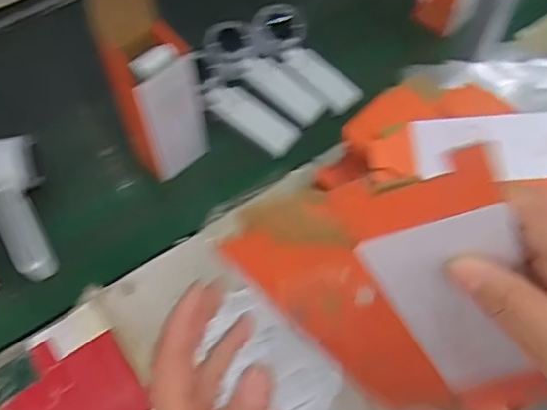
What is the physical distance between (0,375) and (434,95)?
1.646 feet

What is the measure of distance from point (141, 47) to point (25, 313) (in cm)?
33.4

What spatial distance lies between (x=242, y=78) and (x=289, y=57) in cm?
6.7

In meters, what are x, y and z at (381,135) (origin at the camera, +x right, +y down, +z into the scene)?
(0.097, -0.062, 0.525)

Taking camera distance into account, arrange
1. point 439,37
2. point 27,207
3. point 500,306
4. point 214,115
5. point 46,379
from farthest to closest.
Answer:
1. point 439,37
2. point 214,115
3. point 27,207
4. point 46,379
5. point 500,306

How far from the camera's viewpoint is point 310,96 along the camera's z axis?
0.730 m

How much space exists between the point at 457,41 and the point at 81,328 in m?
0.588

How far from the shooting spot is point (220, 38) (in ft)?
2.386

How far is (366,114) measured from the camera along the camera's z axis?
544 mm

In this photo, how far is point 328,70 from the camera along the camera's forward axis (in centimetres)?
74.3

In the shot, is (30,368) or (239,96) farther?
(239,96)

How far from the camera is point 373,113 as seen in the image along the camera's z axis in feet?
1.784

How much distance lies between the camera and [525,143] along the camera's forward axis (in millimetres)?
505

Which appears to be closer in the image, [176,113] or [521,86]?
[176,113]

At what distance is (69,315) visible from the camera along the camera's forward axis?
602 millimetres

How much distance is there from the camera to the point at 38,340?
593 millimetres

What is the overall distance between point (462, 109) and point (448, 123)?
0.042 meters

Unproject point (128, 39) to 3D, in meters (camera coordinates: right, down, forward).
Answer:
(-0.136, -0.156, 0.557)

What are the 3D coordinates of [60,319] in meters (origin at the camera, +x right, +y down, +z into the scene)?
(-0.215, 0.115, 0.601)

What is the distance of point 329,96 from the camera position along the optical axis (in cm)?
72.7

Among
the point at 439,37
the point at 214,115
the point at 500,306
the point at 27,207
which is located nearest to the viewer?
the point at 500,306

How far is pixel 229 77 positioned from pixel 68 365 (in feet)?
1.251

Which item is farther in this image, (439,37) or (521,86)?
(439,37)
